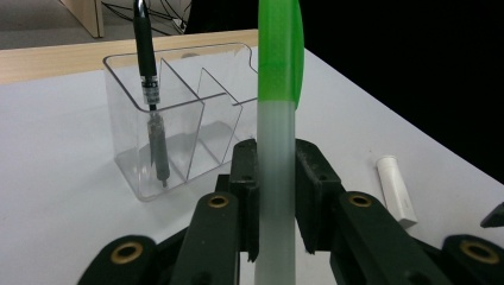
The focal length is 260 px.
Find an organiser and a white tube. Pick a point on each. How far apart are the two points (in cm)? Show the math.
Organiser: pixel (205, 113), depth ≈ 18.3 cm
White tube: pixel (275, 263), depth ≈ 8.6 cm
Gap across the image ≈ 7.3 cm
Depth gap = 18.3 - 8.6 = 9.7 cm
Total distance = sqrt(gap across the image^2 + depth gap^2) = sqrt(7.3^2 + 9.7^2) = 12.1 cm
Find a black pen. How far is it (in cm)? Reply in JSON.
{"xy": [140, 13], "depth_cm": 16.9}
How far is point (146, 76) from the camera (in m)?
0.184
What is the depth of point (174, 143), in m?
0.184
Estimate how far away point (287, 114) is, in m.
0.093
